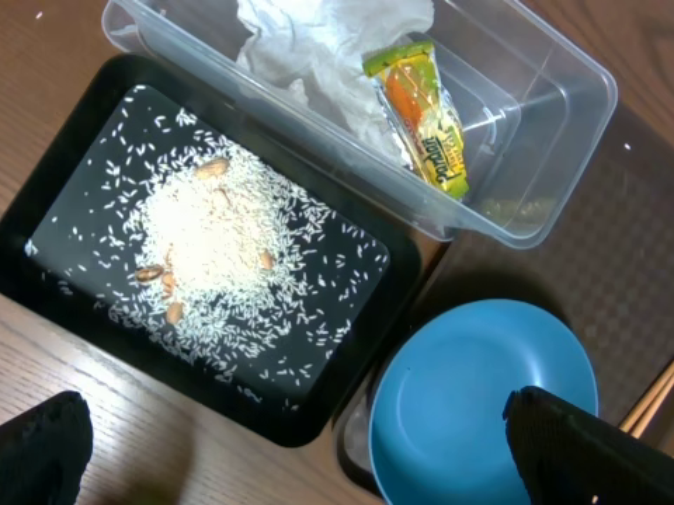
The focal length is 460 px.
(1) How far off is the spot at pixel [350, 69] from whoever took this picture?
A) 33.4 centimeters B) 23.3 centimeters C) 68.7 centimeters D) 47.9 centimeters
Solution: A) 33.4 centimeters
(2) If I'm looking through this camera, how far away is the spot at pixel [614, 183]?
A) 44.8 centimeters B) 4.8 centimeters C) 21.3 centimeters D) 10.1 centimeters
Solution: A) 44.8 centimeters
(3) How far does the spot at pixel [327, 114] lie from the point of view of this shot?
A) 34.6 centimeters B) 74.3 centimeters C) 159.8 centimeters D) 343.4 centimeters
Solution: A) 34.6 centimeters
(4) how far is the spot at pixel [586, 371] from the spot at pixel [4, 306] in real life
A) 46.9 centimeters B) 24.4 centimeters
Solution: A) 46.9 centimeters
